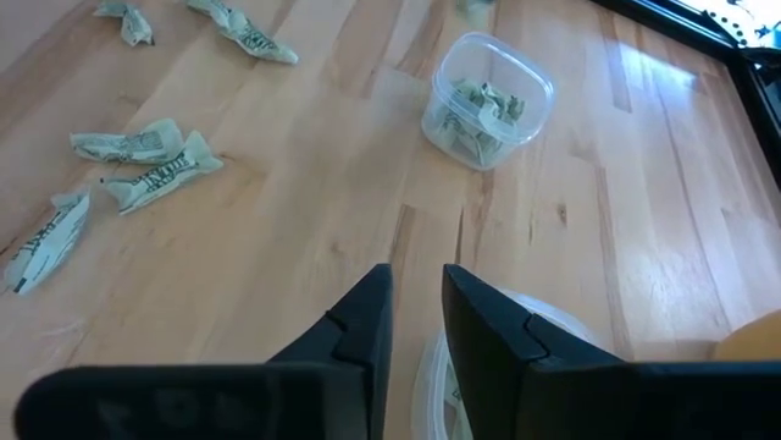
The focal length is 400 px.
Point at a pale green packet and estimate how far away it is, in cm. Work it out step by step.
Position in the image: (137, 191)
Opposite edges: (115, 197), (209, 148)
Apparent size = sqrt((209 - 115)^2 + (197 - 148)^2) = 106 px
Physical size: about 5.5 cm
Distance from the camera = focal length * physical size / apparent size = 400 * 5.5 / 106 = 20.8 cm
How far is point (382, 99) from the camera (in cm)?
31.4
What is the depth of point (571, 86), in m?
0.405
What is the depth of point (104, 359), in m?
0.180
